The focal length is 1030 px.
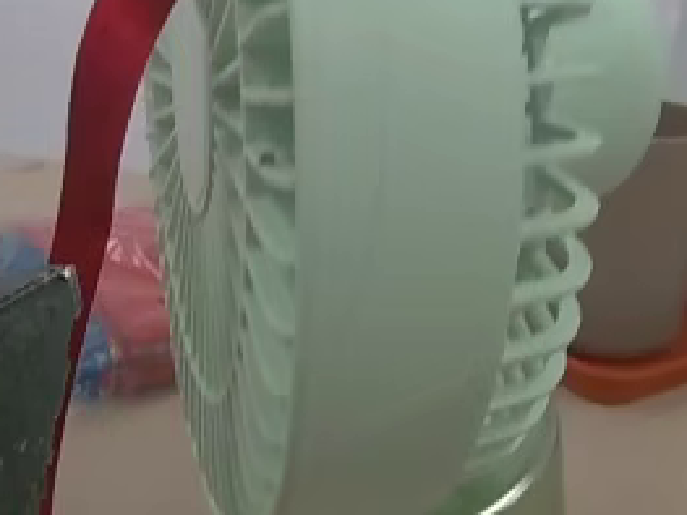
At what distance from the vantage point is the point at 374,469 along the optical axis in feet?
0.37

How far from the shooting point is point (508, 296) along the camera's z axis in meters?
0.10

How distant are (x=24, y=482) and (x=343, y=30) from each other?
0.05 metres

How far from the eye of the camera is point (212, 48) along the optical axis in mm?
145

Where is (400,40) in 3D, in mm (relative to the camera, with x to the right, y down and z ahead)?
(5, -20, 92)

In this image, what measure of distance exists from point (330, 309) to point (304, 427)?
15 mm

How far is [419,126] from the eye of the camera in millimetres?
94

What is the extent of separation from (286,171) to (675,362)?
338 millimetres

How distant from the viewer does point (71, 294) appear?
0.10 m

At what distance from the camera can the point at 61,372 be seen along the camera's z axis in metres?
0.10

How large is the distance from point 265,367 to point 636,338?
331 mm

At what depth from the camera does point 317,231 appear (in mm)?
95

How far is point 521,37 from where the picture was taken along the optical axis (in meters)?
0.09

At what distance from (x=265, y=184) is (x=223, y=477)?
0.06 metres

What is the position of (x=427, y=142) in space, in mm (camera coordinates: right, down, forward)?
(8, -11, 94)

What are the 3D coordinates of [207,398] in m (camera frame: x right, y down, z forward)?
(-0.021, 0.022, 0.161)

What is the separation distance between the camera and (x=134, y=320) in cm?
39.9
